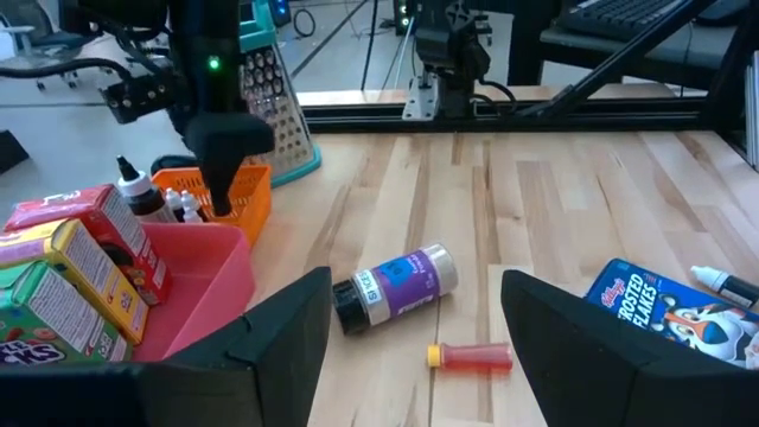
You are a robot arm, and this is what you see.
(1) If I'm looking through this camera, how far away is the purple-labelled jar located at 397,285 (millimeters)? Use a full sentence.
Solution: Looking through the camera, the purple-labelled jar located at 397,285 is about 323 mm away.
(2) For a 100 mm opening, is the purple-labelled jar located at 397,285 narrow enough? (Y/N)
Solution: Y.
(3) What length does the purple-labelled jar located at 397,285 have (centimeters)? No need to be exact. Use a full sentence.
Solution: The actual length of the purple-labelled jar located at 397,285 is close to 11 cm.
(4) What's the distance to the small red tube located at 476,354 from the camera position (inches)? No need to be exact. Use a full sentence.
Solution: The distance between the lens and the small red tube located at 476,354 is 12 in.
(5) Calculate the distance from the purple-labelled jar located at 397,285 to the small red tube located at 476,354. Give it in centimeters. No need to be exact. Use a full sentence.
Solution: The direct distance between the purple-labelled jar located at 397,285 and the small red tube located at 476,354 works out to 8 cm.
